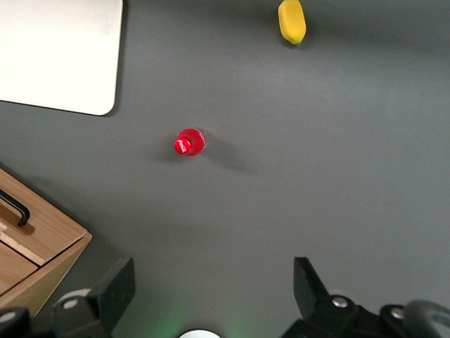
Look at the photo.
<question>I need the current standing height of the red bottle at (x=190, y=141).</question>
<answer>0.190 m.</answer>
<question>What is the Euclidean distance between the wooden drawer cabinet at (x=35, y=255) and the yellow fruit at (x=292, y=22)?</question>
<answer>0.652 m.</answer>
